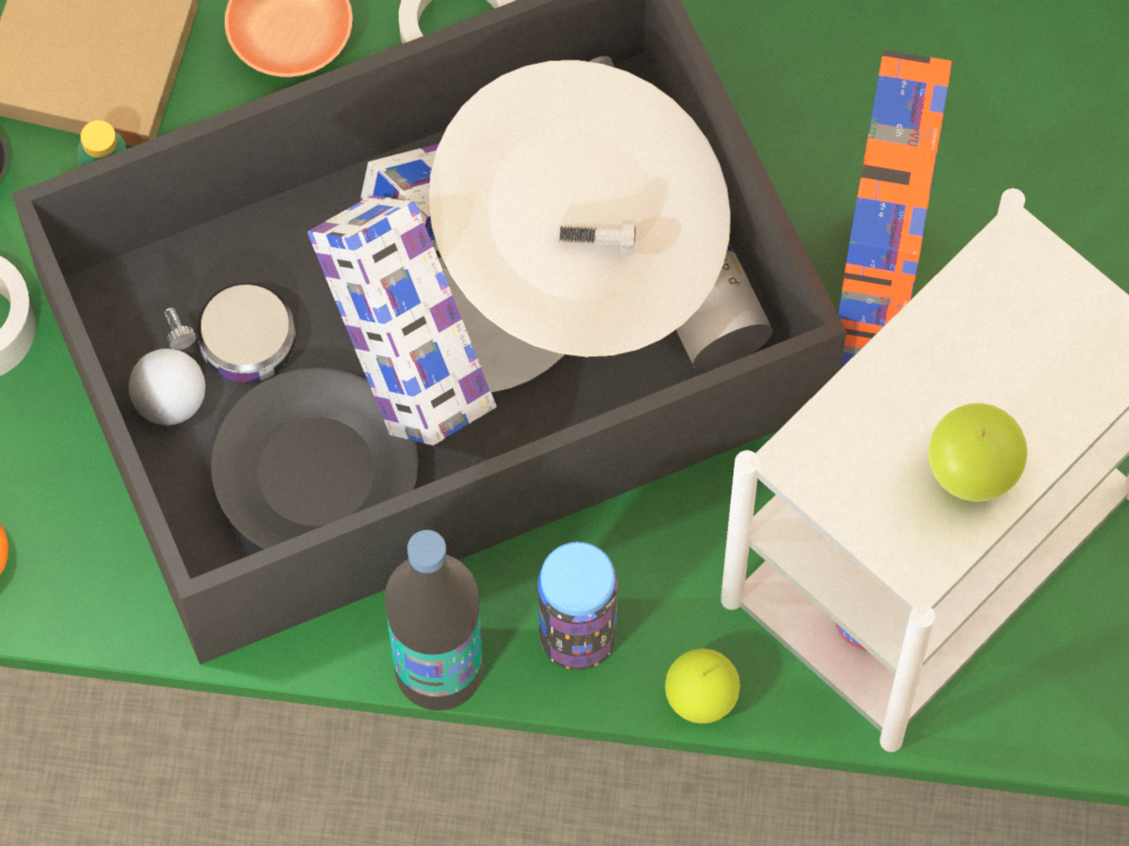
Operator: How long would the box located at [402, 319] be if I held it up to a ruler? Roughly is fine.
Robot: About 21 centimeters.
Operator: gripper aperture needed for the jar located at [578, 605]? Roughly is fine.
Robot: About 6 centimeters.
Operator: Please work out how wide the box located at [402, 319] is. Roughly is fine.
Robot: About 10 centimeters.
